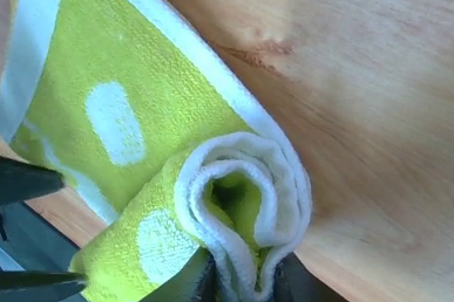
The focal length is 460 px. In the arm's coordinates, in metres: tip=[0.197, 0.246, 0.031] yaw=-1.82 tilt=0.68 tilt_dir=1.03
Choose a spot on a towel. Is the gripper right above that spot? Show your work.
Towel: at (115, 97)
Where the gripper would land: (280, 216)
Gap right in the picture ≈ -0.060 m
Gap up in the picture ≈ 0.034 m
Picture right, in the arm's axes = (cos(yaw), sin(yaw)) = (cos(-1.82), sin(-1.82)) = (-0.247, -0.969)
Picture up, in the arm's axes = (-sin(yaw), cos(yaw)) = (0.969, -0.247)
Move = gap right × picture right + gap up × picture up = -0.060 × (-0.247, -0.969) + 0.034 × (0.969, -0.247) = (0.048, 0.050) m
Goal = tip + move = (0.197, 0.246) + (0.048, 0.050) = (0.245, 0.296) m
Length of the move = √(0.048² + 0.050²) = 0.069 m
Lined up (within 0.02 m)? 0.069 ≥ 0.02, so no
